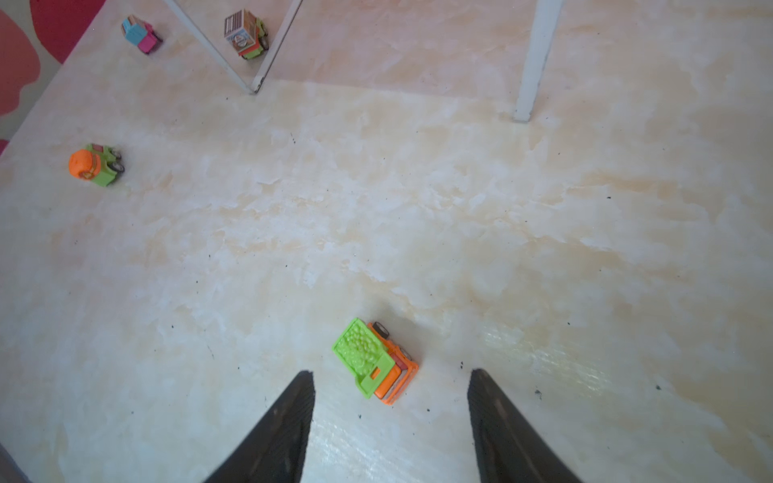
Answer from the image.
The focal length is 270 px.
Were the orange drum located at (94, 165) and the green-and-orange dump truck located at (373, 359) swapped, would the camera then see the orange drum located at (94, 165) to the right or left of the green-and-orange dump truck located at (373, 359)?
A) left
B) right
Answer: B)
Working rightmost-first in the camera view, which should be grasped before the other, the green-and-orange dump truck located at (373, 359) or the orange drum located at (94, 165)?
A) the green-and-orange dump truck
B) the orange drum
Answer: A)
